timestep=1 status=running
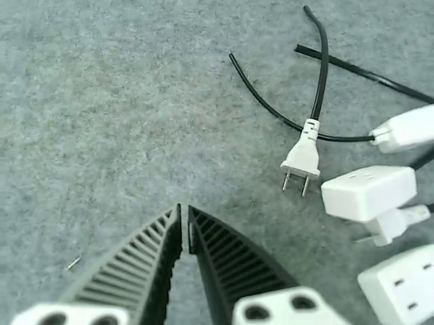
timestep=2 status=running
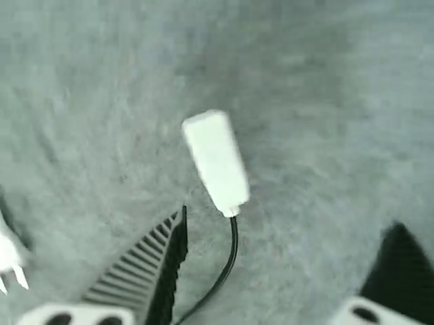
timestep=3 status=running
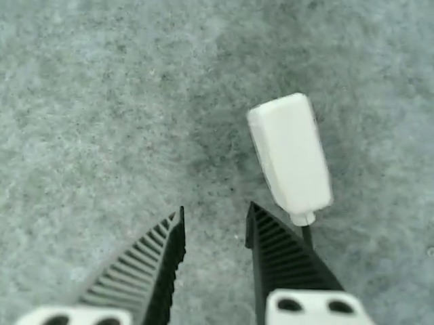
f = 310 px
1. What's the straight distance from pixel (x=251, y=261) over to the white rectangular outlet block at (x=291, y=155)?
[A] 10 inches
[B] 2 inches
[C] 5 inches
[B] 2 inches
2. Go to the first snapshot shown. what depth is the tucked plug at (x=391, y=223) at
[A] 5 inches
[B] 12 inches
[A] 5 inches
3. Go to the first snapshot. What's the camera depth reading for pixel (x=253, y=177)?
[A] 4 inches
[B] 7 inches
[B] 7 inches
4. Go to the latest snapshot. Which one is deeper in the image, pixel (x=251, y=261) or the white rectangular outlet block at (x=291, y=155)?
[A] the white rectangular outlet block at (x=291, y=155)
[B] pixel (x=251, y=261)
[B] pixel (x=251, y=261)
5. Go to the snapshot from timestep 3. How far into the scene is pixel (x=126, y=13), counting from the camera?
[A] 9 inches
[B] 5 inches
[B] 5 inches
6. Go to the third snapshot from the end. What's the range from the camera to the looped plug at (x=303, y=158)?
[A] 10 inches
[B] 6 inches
[B] 6 inches
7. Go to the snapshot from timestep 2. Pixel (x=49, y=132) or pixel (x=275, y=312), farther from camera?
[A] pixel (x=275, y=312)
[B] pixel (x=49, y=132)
[A] pixel (x=275, y=312)
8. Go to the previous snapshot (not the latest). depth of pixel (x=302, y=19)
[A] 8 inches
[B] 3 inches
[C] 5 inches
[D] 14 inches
[C] 5 inches
